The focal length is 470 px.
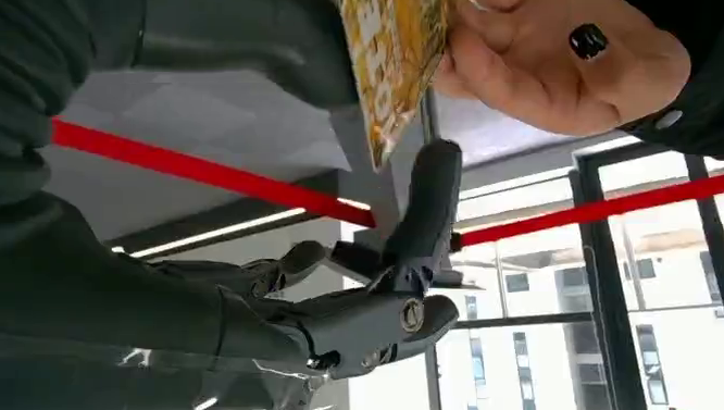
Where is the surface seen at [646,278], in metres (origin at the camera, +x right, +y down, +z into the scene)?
(1.748, 0.454, 2.845)

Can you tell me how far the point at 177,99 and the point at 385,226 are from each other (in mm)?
1538

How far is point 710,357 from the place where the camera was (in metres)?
2.578

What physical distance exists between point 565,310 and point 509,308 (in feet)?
1.288

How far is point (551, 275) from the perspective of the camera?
322.0cm

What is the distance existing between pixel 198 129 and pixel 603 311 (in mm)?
2629

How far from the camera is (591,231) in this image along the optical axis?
2998mm

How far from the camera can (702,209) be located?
2.702m

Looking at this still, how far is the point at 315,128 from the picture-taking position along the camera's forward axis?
2.648 m

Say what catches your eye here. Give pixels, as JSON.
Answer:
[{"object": "yellow patterned card", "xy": [396, 23]}]

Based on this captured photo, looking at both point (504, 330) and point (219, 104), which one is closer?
point (219, 104)

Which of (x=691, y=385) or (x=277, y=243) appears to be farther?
(x=277, y=243)

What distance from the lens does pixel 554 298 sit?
3.171 m

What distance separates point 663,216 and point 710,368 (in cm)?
88.3

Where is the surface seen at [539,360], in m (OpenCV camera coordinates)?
(1.191, 1.040, 3.140)

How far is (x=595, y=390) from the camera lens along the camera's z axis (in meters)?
2.901

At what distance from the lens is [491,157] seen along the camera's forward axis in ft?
10.655
